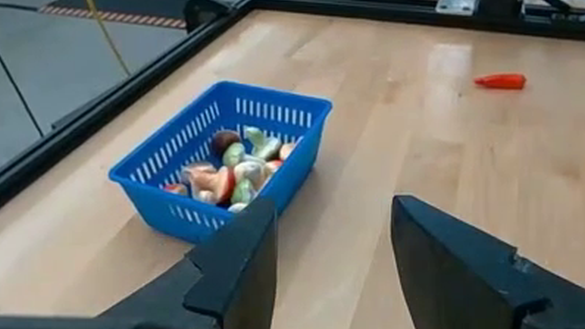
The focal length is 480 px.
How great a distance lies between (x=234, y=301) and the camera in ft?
0.22

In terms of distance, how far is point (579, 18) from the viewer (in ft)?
2.00

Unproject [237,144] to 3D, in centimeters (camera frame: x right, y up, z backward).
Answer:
(-4.7, 1.7, -40.7)

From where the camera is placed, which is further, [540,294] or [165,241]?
[165,241]

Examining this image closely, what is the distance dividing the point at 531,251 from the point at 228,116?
269 millimetres

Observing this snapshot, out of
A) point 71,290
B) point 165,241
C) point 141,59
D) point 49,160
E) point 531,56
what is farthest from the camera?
point 141,59

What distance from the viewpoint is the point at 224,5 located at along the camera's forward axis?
68.4cm

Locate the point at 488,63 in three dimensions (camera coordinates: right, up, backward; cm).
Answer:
(23.4, 12.1, -56.3)

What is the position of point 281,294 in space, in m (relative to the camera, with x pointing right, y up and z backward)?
(-0.007, -0.084, -0.314)

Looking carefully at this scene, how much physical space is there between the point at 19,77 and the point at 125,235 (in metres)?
2.50

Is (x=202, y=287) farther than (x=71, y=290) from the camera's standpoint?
No

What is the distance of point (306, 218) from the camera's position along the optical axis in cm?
37.0

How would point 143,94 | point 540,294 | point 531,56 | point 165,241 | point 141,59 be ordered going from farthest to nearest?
point 141,59 → point 531,56 → point 143,94 → point 165,241 → point 540,294

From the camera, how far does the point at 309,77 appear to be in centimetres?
55.6

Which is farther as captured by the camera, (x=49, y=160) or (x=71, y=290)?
(x=49, y=160)

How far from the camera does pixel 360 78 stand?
21.54 inches

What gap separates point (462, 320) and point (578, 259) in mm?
306

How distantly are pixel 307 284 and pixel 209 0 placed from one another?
0.51m

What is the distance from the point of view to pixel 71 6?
3271mm

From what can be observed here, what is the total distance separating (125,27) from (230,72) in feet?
8.49

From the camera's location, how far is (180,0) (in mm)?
3193

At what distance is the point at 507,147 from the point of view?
0.43 meters

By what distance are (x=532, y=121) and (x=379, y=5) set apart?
0.32 metres
